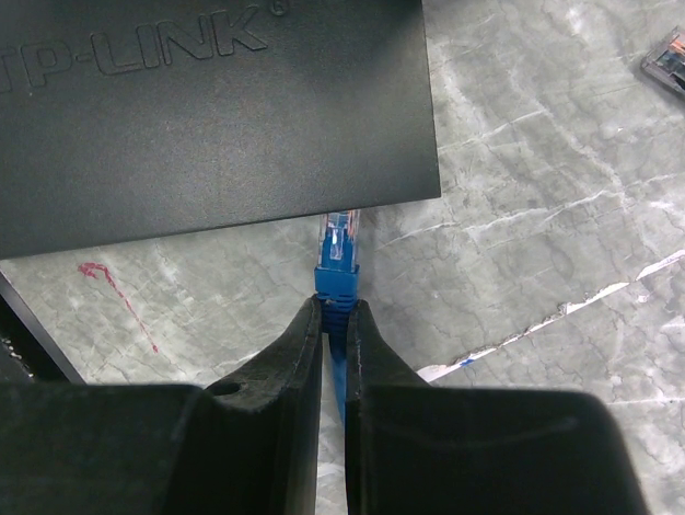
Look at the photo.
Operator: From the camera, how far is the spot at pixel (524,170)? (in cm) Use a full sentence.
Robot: In camera coordinates, the spot at pixel (524,170) has a depth of 13.8 centimetres.
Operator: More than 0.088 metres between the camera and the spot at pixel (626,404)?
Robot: yes
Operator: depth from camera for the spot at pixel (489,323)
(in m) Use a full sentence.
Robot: The camera sees the spot at pixel (489,323) at a depth of 0.151 metres.
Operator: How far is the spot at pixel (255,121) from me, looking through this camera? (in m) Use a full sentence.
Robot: From where the picture was taken, the spot at pixel (255,121) is about 0.133 metres away.
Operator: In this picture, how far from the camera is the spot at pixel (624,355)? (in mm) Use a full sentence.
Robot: The spot at pixel (624,355) has a depth from the camera of 151 millimetres.
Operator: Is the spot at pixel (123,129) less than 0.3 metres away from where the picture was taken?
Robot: yes
